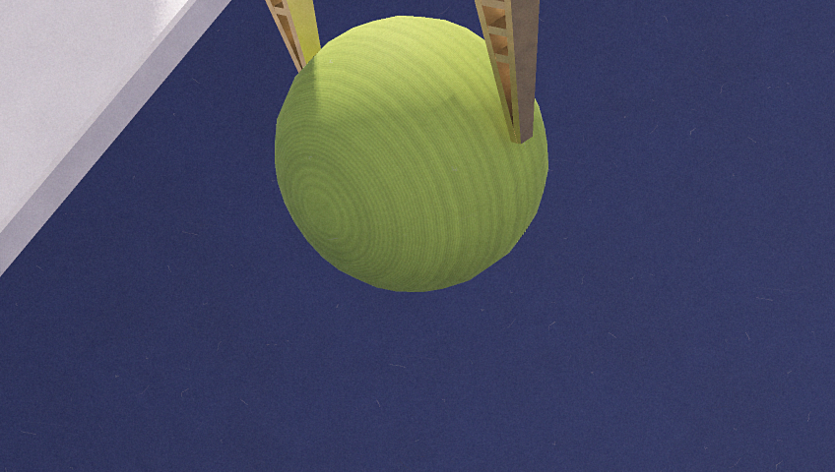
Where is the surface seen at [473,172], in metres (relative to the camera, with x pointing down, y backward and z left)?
(-0.018, -0.648, -0.016)

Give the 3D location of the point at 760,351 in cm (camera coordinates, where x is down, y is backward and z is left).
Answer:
(8.1, -158.6, -23.9)

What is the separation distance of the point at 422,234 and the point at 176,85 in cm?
107.3

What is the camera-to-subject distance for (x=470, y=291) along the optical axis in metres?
1.62

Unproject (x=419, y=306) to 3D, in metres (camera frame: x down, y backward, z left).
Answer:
(0.050, -1.615, -0.002)

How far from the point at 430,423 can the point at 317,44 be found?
2.929ft

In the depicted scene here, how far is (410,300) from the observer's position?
1.62m

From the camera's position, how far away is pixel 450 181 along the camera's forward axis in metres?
0.65

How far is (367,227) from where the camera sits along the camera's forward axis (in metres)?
0.66

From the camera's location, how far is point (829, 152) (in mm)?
1649

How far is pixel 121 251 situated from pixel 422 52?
3.336 feet

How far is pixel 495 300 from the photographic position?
161.4 centimetres

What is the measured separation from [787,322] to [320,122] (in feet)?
3.24

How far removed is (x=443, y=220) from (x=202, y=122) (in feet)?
3.46

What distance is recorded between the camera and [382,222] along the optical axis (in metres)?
0.65

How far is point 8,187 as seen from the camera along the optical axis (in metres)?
0.92

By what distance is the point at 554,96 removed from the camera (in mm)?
1681

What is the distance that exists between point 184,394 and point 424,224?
96.7 centimetres
